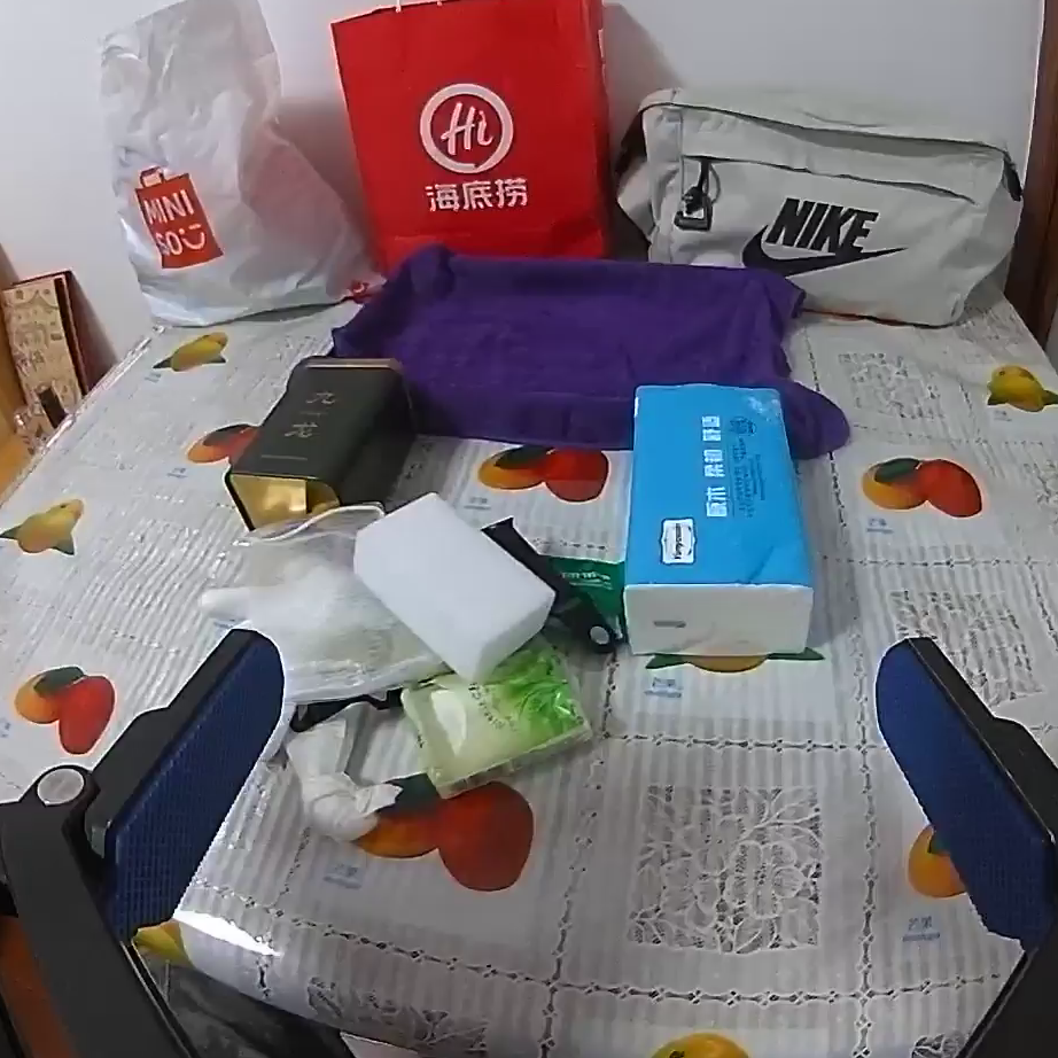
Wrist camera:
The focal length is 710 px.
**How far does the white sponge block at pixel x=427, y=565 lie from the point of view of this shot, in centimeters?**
about 30.6 cm

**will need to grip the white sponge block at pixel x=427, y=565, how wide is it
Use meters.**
about 0.054 m

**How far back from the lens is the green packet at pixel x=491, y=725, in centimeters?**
about 28.4 cm

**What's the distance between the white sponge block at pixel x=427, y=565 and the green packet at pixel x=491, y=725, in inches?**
about 3.0 in

